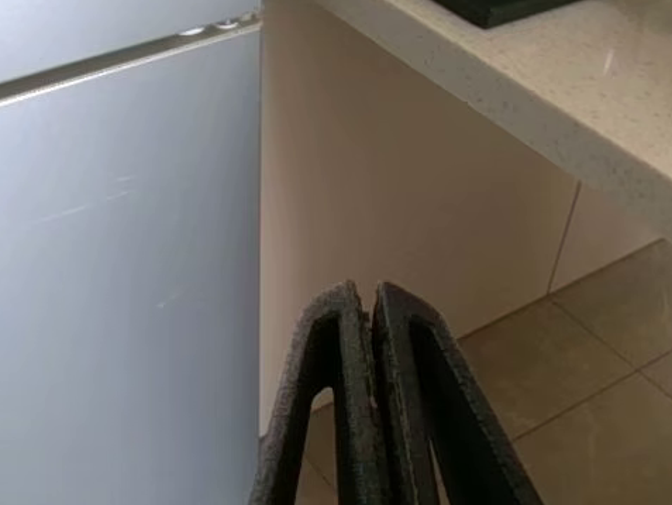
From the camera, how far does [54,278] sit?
2.743 ft

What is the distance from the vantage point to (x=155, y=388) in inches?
39.74

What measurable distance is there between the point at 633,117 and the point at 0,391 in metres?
0.621

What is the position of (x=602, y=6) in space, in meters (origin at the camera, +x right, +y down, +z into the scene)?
(0.207, -0.191, 0.745)

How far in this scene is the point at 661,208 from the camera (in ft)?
1.903

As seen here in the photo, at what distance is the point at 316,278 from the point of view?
3.992 ft

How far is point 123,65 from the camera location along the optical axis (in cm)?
76.1

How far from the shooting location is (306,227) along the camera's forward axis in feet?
3.791

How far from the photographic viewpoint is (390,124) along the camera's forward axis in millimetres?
1135

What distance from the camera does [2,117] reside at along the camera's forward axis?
2.360 feet

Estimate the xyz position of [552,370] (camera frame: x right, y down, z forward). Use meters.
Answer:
(0.379, 0.207, 1.613)

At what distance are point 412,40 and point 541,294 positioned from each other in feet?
3.126

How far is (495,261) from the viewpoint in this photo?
145.7 centimetres

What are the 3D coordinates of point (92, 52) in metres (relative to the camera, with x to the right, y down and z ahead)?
(-0.196, -0.159, 0.737)

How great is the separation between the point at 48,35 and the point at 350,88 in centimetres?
42.5

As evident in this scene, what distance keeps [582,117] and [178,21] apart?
13.57 inches
